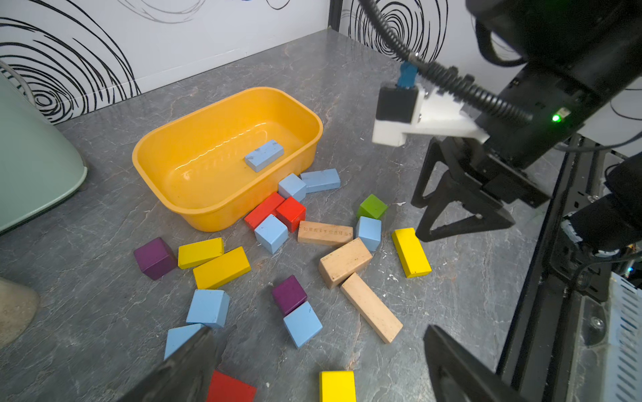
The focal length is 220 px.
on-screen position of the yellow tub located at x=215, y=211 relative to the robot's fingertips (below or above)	above
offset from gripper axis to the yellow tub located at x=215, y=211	left by 118 mm, then down by 36 mm
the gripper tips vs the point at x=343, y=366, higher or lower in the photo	higher
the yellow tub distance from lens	255 mm
